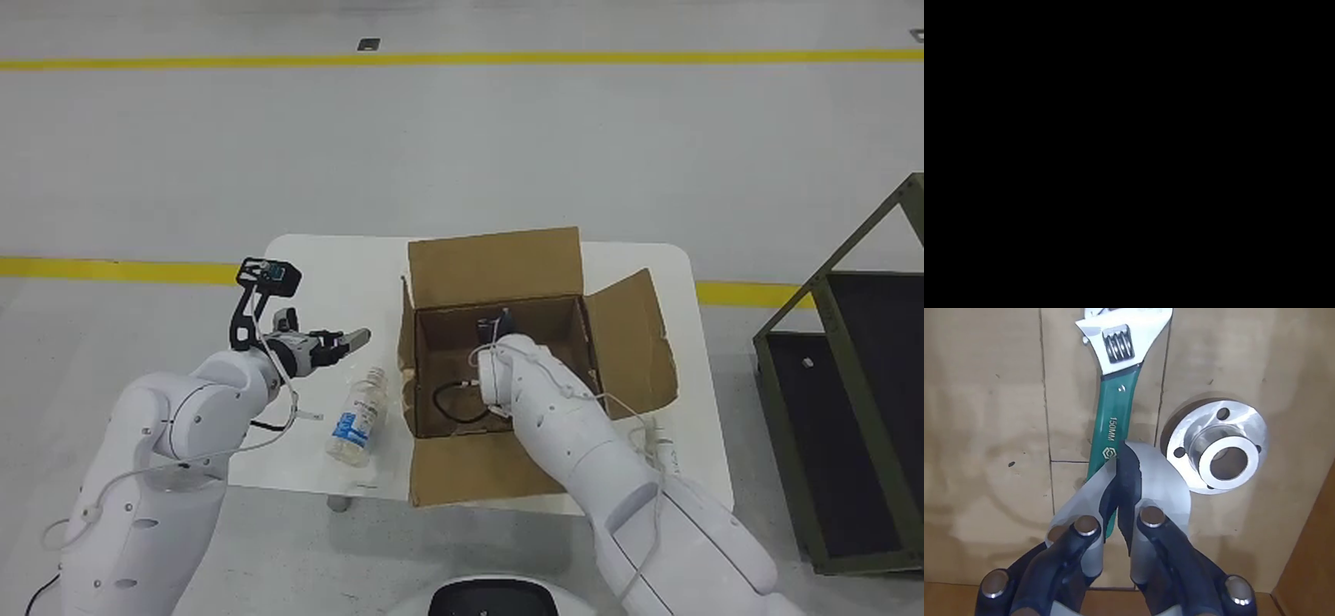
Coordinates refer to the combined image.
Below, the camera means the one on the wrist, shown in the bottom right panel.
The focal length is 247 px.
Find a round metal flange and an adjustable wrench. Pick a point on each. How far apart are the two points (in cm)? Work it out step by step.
Round metal flange: at (1217, 446), depth ≈ 12.3 cm
Adjustable wrench: at (1124, 350), depth ≈ 12.1 cm
Gap across the image ≈ 6.6 cm
Depth gap = 12.3 - 12.1 = 0.2 cm
Total distance = √(gap across the image² + depth gap²) = √(6.6² + 0.2²) = 6.6 cm
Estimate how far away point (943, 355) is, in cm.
12.1
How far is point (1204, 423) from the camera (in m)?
0.133
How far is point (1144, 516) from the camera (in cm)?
8.1
